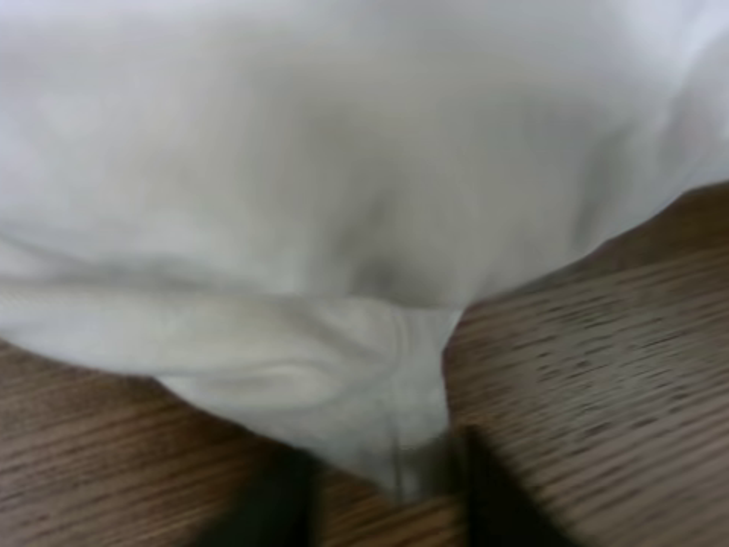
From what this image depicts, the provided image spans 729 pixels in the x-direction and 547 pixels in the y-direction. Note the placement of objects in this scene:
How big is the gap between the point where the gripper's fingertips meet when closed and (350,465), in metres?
0.011

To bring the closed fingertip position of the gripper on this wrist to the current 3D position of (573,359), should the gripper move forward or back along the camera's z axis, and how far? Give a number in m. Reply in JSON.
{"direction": "forward", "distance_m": 0.023}

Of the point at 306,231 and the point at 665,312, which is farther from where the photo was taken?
the point at 665,312

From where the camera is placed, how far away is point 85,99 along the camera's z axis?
0.241ft

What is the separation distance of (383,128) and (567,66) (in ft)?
0.133

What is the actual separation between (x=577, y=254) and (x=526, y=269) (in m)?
0.015

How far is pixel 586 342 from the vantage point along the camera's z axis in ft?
0.388

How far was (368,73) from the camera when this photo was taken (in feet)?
0.279

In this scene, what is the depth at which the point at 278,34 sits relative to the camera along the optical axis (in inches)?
3.12

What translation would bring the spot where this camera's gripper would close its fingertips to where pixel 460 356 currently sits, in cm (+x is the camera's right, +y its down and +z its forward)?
(1.7, -1.6, 1.2)

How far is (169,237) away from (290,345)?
0.089 ft

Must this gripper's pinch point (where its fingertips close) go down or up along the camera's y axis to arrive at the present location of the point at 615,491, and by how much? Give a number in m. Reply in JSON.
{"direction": "down", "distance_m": 0.027}

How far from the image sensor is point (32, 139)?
7.3 centimetres

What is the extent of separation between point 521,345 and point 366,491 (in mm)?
47

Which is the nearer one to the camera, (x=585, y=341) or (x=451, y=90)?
(x=451, y=90)

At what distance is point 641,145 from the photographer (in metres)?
0.104

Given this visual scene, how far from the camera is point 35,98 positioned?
2.82 inches

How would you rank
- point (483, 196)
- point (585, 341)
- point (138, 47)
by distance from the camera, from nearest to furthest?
point (138, 47) → point (483, 196) → point (585, 341)

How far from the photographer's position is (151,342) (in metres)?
0.082

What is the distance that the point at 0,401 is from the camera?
0.082 m

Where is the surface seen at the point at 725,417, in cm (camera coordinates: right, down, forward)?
(11.0, 4.4, 14.2)

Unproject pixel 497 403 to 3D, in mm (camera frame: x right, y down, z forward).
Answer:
(31, 30, 113)

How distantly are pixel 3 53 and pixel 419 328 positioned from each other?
78 mm

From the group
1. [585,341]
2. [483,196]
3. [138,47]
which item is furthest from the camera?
[585,341]

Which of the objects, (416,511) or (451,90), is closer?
(451,90)

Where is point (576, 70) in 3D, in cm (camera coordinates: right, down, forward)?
(4.3, -4.1, 9.6)

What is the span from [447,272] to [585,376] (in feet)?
0.172
